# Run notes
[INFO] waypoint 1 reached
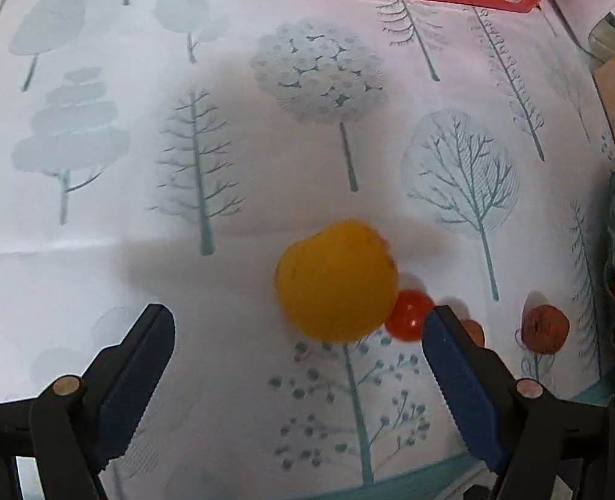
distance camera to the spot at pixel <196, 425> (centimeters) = 16.1
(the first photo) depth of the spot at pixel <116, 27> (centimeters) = 19.2
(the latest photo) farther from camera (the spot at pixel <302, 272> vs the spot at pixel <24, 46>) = spot at pixel <24, 46>
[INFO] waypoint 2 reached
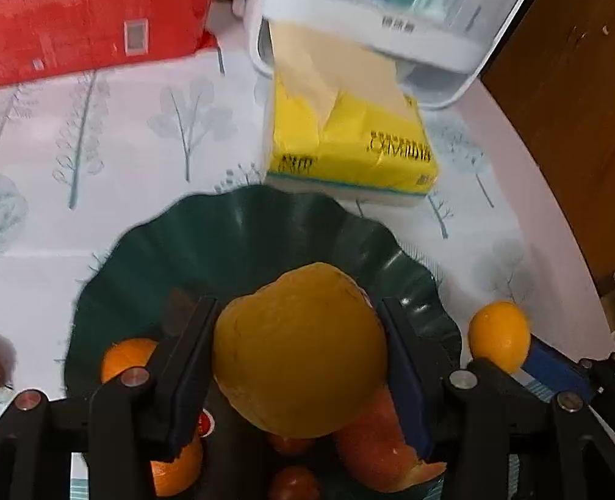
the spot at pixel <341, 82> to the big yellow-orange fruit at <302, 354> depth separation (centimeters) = 16.1
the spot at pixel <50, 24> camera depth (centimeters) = 21.8
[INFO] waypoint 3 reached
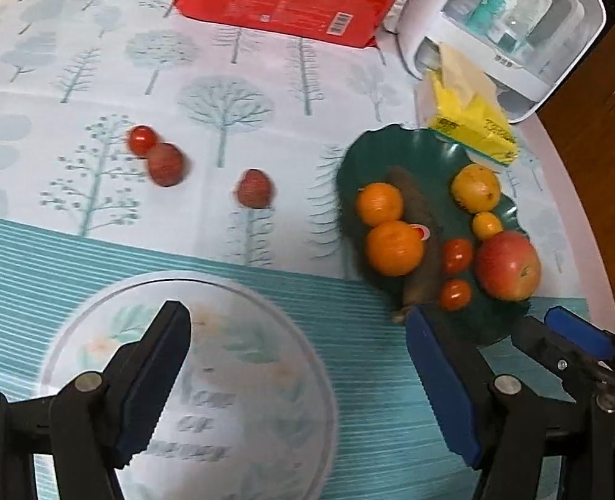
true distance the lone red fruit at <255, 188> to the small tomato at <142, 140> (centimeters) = 10.1
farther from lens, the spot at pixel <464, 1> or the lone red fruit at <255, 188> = spot at pixel <464, 1>
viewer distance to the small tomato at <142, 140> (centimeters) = 27.1
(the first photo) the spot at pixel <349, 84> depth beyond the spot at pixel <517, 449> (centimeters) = 15.9
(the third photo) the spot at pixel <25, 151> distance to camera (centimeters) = 24.6
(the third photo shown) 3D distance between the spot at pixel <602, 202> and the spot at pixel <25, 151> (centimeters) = 211.6
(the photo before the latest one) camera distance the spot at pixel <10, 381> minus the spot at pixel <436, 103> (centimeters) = -22.4
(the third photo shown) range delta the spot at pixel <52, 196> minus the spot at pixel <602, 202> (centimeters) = -121.0
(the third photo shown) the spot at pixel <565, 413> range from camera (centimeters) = 7.0
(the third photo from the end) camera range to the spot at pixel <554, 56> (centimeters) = 28.9
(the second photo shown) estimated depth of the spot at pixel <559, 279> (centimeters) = 33.7
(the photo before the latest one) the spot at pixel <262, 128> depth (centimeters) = 31.4
